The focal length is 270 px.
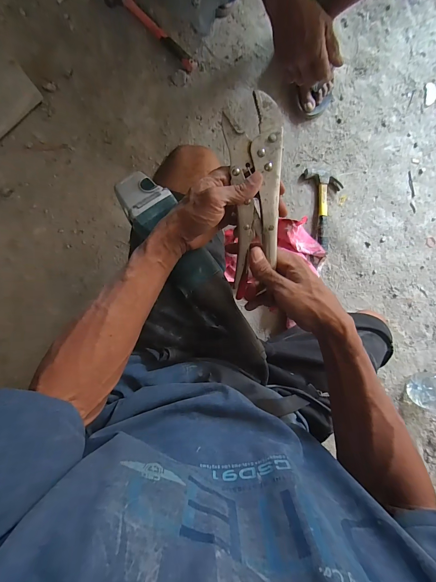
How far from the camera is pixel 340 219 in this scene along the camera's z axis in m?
0.734

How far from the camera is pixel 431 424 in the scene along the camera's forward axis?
2.383ft

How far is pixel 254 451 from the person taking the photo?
302 millimetres

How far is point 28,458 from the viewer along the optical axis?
0.674 feet

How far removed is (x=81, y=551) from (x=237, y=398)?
21.4cm

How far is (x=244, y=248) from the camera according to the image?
341mm

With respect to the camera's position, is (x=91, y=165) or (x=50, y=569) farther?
(x=91, y=165)

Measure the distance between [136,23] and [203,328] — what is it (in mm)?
790

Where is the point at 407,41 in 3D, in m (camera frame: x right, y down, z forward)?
(0.554, -0.728, 0.800)

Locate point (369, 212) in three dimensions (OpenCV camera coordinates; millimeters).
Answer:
(416, -215, 750)

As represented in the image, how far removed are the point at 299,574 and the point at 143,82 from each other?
35.52 inches

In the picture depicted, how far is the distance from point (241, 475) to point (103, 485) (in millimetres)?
137

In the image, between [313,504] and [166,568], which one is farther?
[313,504]

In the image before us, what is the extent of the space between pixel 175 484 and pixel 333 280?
634 millimetres

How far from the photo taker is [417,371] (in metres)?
0.732

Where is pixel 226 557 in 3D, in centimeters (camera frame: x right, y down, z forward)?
(0.5, 16.6, 17.0)

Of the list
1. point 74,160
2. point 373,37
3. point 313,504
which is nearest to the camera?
point 313,504

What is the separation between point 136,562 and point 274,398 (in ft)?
0.926

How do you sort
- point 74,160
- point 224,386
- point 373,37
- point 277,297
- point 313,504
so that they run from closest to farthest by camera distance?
point 313,504 < point 277,297 < point 224,386 < point 74,160 < point 373,37

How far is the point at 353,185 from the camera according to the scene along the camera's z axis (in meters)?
0.749

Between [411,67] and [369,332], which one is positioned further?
[411,67]

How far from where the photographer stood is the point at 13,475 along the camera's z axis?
191 mm

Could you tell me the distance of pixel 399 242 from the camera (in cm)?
76.3
